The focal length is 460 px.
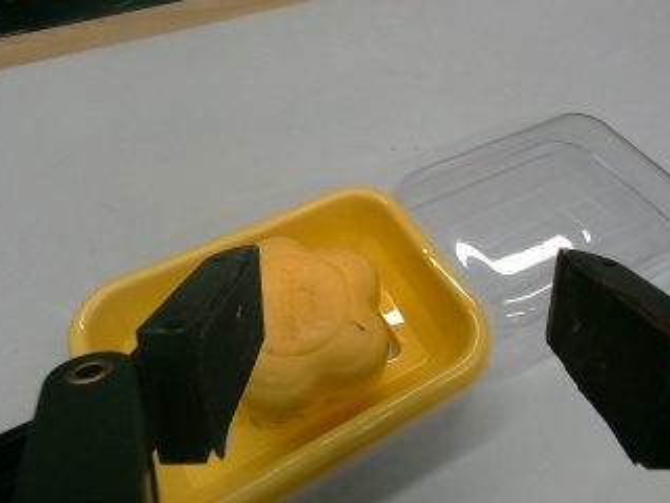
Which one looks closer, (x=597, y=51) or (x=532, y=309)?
(x=532, y=309)

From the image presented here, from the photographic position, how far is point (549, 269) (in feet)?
0.942

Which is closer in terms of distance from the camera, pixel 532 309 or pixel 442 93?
pixel 532 309

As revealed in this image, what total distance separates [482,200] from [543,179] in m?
0.053

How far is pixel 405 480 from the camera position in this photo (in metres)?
0.220

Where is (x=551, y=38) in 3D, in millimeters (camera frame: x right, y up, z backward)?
(203, 199, -412)

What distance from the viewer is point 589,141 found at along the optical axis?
1.151 feet

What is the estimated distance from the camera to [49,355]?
25.5 cm

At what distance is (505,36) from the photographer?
1.351 feet

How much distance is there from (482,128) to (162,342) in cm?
34.5

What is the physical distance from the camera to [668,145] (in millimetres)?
342

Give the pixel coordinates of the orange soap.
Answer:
[323, 315]

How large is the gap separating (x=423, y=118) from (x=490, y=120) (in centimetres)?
5.5

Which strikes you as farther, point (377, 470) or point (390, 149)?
point (390, 149)

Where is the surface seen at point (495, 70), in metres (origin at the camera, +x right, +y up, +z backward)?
(0.142, 0.160, -0.392)

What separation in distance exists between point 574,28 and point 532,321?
1.041 ft

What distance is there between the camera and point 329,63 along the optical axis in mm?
390

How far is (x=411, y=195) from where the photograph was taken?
1.085 ft
